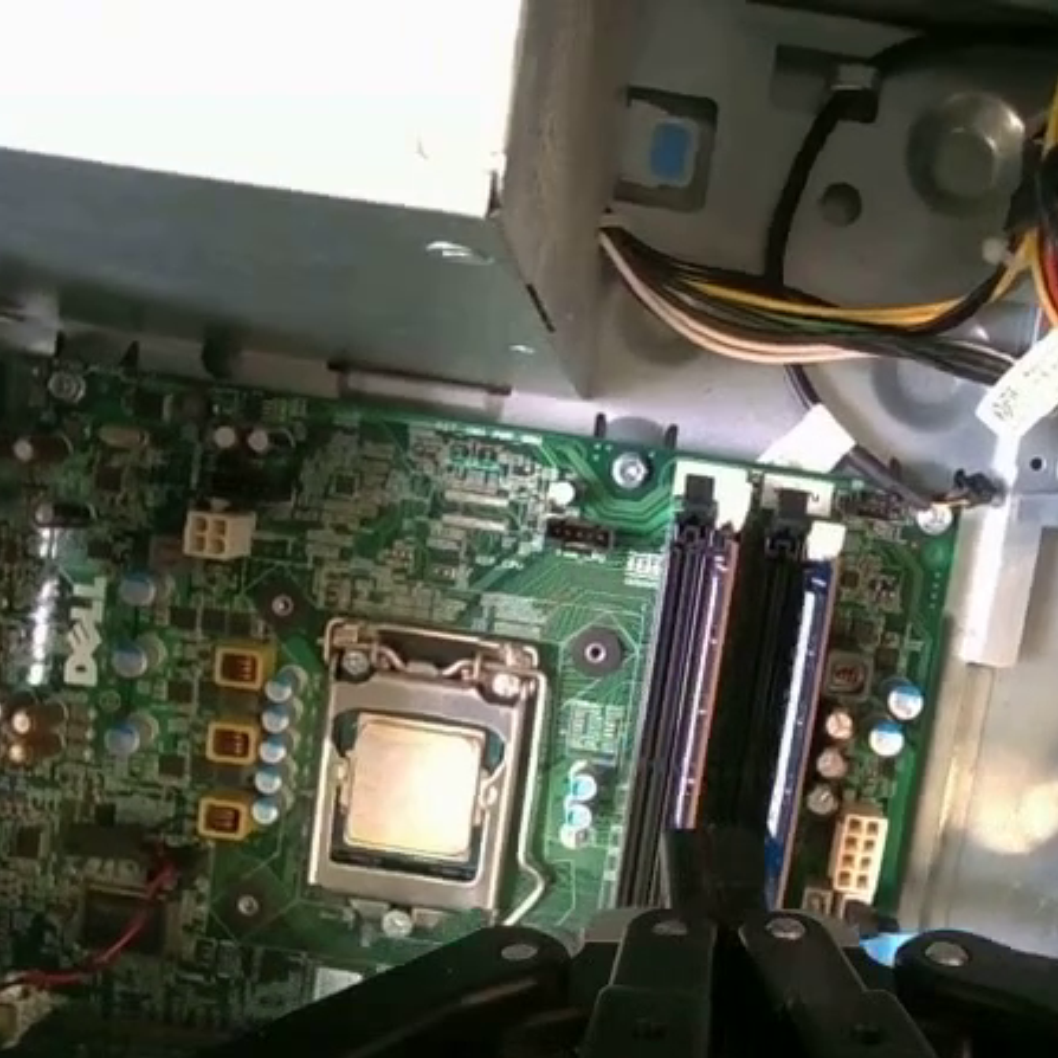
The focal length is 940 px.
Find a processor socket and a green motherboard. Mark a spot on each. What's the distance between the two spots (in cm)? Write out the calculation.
Processor socket: pixel (434, 720), depth ≈ 21.9 cm
Green motherboard: pixel (176, 562), depth ≈ 21.5 cm
Difference across the image ≈ 7.0 cm
Depth difference = 21.9 − 21.5 = 0.4 cm
Straight-line distance = √(difference across the image² + depth difference²) = √(7.0² + 0.4²) = 7.0 cm
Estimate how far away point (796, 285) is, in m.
0.223
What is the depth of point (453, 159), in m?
0.074
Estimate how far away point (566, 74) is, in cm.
10.5
